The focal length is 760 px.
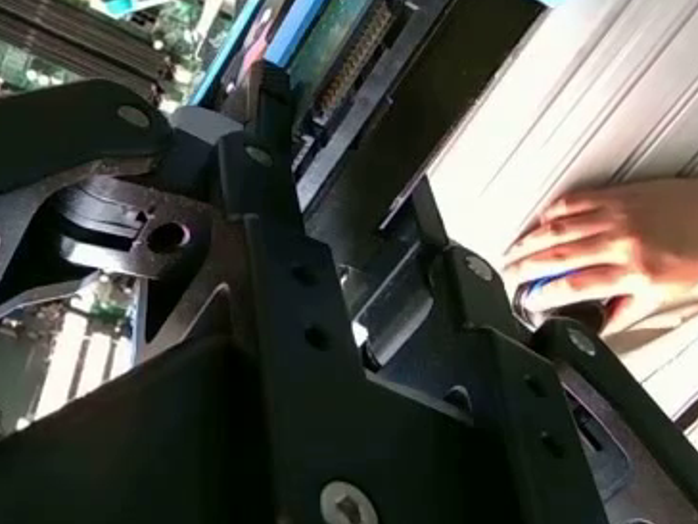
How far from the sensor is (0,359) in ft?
1.518

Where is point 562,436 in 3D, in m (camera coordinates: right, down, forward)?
(0.025, 0.020, 0.094)

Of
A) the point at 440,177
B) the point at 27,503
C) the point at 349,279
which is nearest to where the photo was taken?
the point at 27,503

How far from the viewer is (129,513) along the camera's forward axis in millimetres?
65

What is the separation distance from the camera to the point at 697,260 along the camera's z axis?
0.516 m

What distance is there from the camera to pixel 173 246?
116 mm

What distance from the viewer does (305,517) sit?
0.216ft

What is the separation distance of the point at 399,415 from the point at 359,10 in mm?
79

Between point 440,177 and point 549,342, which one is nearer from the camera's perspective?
point 549,342

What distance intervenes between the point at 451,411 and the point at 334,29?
0.265ft

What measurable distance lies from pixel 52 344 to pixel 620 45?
41.9 cm

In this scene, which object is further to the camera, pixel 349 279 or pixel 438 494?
pixel 349 279

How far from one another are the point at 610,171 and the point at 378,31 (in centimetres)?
44.4

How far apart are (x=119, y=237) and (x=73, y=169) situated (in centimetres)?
2.0

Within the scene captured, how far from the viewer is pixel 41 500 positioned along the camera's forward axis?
0.201ft

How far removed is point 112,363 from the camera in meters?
0.522

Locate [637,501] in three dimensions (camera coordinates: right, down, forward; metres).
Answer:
(0.038, 0.032, 0.108)

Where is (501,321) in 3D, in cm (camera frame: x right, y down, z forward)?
(2.3, 0.9, 12.0)

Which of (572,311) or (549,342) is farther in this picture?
(572,311)

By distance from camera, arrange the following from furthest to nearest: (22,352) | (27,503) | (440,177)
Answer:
(440,177) → (22,352) → (27,503)

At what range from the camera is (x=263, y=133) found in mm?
128

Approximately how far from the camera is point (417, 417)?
0.088m
